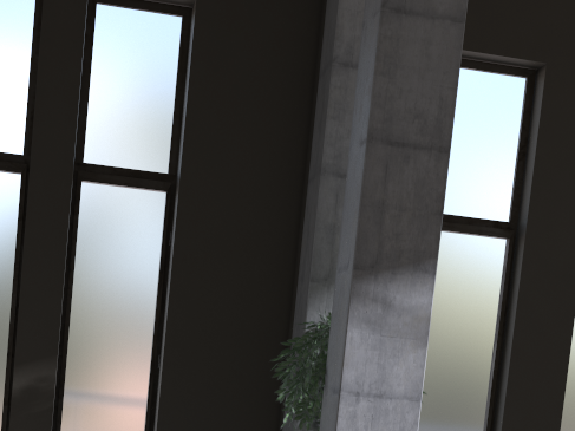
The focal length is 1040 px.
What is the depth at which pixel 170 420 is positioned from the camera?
7.40 metres

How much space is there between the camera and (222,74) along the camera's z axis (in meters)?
7.78

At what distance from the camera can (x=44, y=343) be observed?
7.29 metres

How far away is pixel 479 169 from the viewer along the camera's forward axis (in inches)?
340

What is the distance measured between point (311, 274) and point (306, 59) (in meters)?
1.65

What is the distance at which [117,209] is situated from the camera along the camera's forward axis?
7.83 m

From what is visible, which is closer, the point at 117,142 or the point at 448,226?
the point at 117,142

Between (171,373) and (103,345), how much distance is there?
0.61 metres

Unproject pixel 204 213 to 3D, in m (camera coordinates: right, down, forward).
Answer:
(-0.60, -0.01, 7.64)

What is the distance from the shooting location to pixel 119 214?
7.83 m

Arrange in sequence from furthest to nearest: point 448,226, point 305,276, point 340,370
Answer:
point 448,226 > point 305,276 > point 340,370

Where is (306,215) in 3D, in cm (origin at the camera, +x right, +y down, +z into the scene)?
(13, 1, 758)

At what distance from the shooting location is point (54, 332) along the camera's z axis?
24.0 feet

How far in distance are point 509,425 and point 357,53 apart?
313cm

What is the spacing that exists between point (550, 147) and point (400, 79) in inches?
107

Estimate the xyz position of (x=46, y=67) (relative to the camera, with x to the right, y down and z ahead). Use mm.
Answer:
(-1674, -996, 7537)

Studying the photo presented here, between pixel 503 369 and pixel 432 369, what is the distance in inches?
22.4

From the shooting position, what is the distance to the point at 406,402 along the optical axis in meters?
6.03

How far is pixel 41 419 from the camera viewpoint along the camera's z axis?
7217 millimetres

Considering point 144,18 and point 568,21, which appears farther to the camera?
point 568,21

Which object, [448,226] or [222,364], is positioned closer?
[222,364]

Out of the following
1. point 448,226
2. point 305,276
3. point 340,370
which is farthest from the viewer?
point 448,226

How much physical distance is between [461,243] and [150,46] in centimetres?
284
